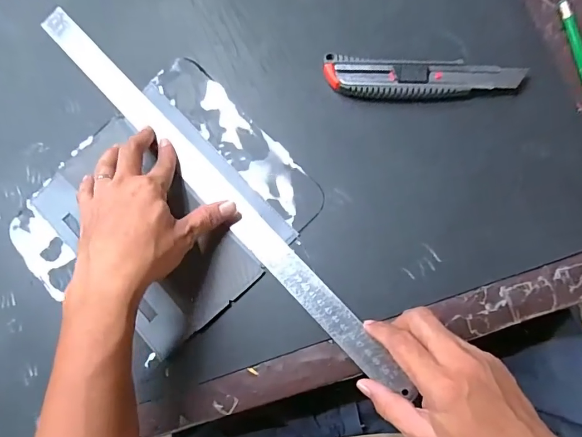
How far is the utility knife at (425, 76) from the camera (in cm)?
36.6
